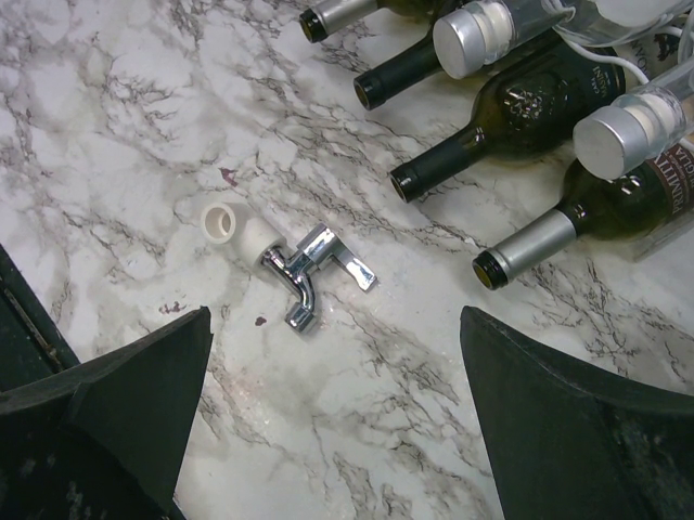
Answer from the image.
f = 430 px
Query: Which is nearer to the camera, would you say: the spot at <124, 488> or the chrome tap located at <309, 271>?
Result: the spot at <124, 488>
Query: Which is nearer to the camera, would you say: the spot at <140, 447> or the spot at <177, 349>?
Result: the spot at <140, 447>
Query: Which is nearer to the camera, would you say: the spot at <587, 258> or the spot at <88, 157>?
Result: the spot at <587, 258>
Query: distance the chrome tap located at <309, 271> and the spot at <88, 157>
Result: about 28.2 centimeters
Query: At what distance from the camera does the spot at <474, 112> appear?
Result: about 33.4 centimeters
